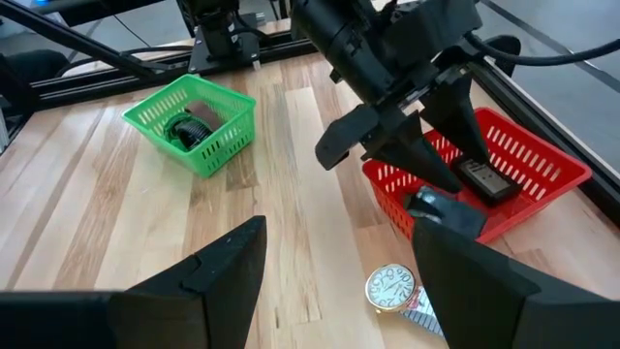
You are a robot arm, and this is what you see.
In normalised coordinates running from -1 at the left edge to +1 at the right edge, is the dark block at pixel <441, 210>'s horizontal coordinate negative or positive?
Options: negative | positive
positive
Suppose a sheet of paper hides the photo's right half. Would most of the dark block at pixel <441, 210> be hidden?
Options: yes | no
yes
